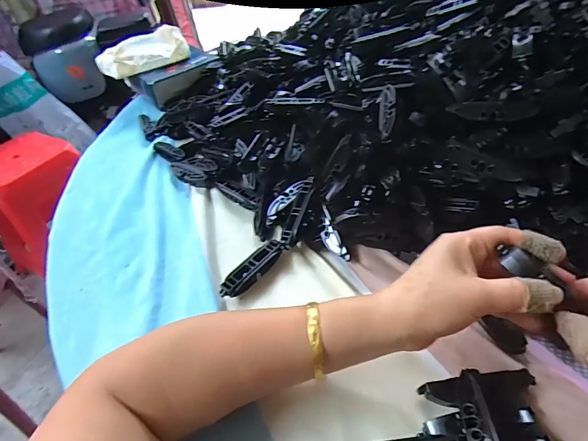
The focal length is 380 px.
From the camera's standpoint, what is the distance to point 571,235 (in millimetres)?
335

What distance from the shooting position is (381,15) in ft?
1.693

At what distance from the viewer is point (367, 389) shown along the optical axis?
0.948ft

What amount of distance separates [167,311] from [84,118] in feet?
7.128

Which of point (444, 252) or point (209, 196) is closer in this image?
point (444, 252)

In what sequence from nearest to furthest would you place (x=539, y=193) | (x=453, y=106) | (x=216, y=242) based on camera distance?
(x=539, y=193)
(x=453, y=106)
(x=216, y=242)

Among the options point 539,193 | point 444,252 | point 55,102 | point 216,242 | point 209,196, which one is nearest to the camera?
point 444,252

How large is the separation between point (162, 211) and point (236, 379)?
28.7cm

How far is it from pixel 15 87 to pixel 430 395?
86.70 inches

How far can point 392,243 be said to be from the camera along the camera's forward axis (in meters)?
0.385

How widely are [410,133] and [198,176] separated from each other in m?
0.269

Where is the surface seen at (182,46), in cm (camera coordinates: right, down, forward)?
(-20.9, -32.5, 71.0)

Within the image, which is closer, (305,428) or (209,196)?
(305,428)

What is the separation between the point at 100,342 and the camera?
1.192 feet

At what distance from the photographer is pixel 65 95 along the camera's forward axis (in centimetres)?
205.0

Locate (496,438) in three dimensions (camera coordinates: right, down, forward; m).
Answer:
(0.119, 0.128, 0.224)

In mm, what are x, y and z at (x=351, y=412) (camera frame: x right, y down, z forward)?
(43, 142, 281)

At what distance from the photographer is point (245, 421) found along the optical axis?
0.931 ft

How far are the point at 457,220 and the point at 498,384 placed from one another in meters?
0.175

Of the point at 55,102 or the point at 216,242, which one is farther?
the point at 55,102

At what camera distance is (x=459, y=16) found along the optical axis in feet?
1.496

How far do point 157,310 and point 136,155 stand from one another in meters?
0.314

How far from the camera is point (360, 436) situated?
271 millimetres
